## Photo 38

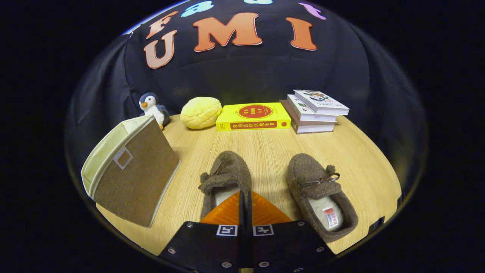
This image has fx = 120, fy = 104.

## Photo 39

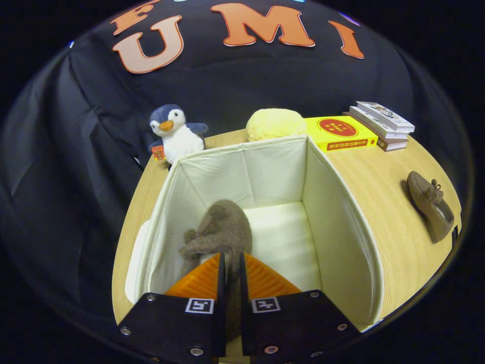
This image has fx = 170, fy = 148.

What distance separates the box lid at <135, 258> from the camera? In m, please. roughly 0.251 meters
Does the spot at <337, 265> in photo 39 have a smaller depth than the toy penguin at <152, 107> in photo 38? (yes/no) yes
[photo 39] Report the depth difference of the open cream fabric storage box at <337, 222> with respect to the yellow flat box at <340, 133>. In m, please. roughly -0.259 meters
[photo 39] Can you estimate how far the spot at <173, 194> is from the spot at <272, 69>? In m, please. roughly 0.594 meters
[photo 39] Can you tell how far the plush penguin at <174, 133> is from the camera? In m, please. roughly 0.393 meters
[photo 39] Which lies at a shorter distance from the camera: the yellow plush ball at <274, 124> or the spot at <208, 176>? the spot at <208, 176>
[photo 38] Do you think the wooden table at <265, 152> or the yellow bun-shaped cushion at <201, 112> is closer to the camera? the wooden table
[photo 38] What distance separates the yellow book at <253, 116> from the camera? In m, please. roughly 0.421 meters
